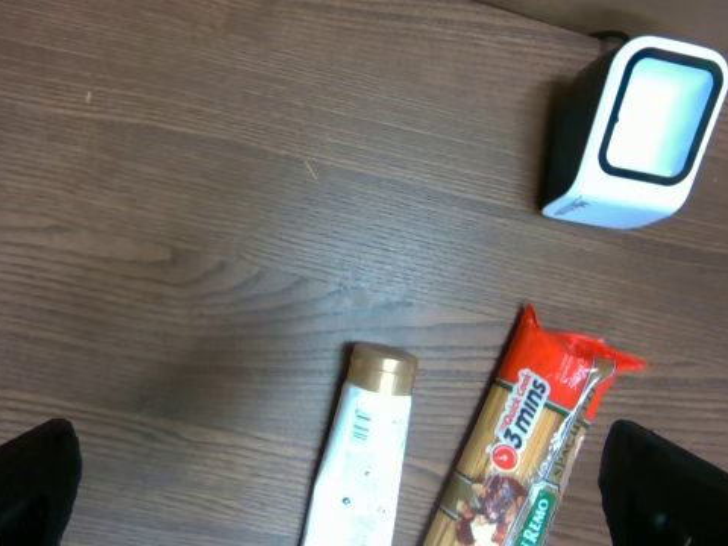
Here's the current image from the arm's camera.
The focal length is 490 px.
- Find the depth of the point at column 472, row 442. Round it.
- 38cm
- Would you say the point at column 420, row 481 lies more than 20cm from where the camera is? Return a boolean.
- True
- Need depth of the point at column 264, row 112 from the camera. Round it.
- 38cm
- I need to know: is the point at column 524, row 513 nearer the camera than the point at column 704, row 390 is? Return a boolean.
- True
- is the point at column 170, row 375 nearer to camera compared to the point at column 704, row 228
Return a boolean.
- True
